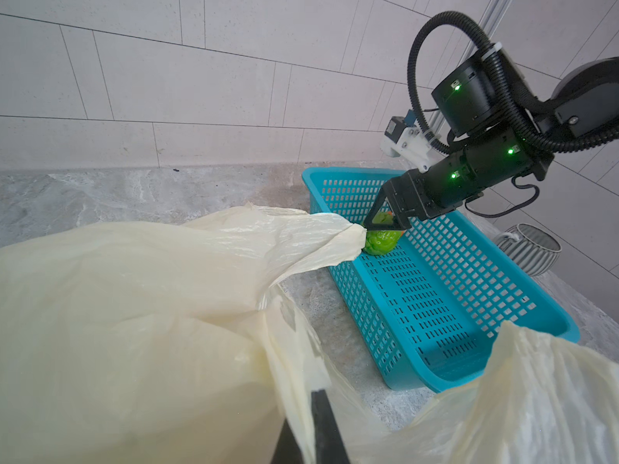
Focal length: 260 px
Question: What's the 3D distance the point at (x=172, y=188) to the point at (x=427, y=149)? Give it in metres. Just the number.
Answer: 0.449

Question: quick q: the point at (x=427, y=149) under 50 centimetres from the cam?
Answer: yep

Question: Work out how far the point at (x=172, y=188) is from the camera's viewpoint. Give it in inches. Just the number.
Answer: 19.7

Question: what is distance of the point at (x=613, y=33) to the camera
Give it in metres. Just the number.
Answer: 0.552

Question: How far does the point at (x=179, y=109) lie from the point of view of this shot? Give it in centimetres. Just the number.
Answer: 51.6

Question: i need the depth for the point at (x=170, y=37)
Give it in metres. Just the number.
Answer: 0.451

